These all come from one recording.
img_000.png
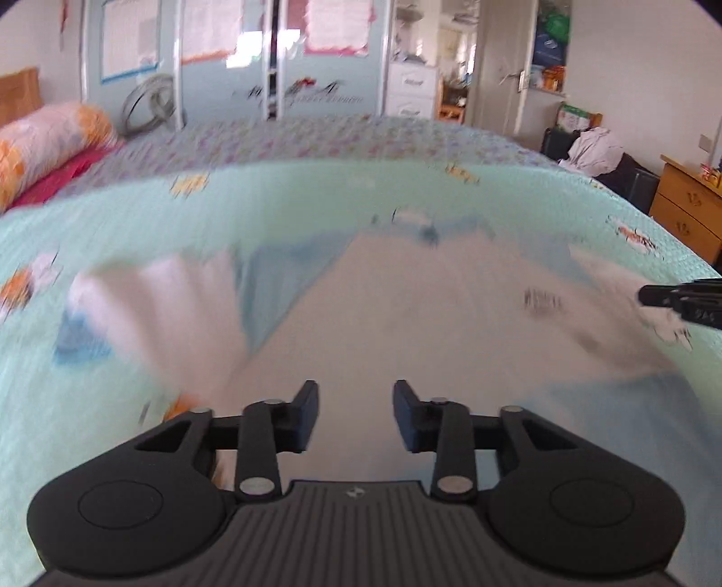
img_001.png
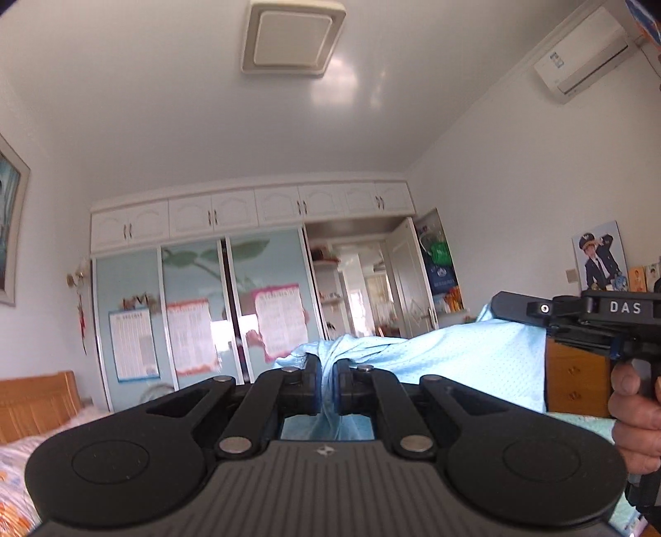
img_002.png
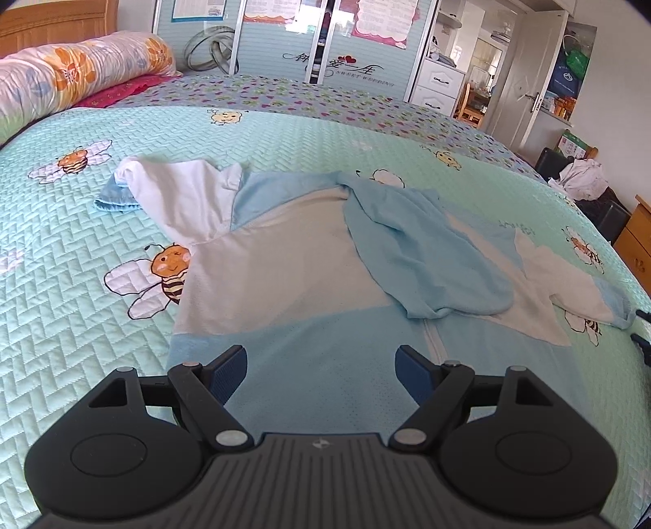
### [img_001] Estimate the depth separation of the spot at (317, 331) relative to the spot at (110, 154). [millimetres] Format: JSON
{"value_mm": 902}

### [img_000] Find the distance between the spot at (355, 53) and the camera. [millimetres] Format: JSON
{"value_mm": 1720}

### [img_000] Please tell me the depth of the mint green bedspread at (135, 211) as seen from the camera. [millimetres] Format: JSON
{"value_mm": 449}

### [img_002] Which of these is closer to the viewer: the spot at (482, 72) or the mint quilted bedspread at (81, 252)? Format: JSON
{"value": "mint quilted bedspread at (81, 252)"}

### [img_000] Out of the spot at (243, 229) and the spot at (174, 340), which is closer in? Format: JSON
{"value": "spot at (174, 340)"}

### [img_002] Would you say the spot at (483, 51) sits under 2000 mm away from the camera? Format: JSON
{"value": false}

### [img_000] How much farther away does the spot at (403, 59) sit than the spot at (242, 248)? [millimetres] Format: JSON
{"value_mm": 1441}

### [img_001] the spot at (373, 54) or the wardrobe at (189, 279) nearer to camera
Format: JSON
{"value": "spot at (373, 54)"}

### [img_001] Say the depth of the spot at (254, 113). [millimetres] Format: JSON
{"value_mm": 1890}

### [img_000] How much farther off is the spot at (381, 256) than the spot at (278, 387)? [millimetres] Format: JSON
{"value_mm": 143}

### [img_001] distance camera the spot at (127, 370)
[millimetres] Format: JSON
{"value_mm": 2167}

